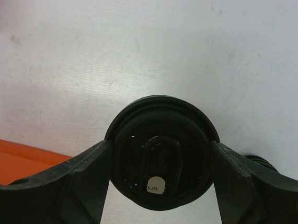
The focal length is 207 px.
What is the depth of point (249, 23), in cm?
37.1
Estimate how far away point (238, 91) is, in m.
0.375
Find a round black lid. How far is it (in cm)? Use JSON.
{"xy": [160, 122], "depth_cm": 13.6}
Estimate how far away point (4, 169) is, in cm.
36.6
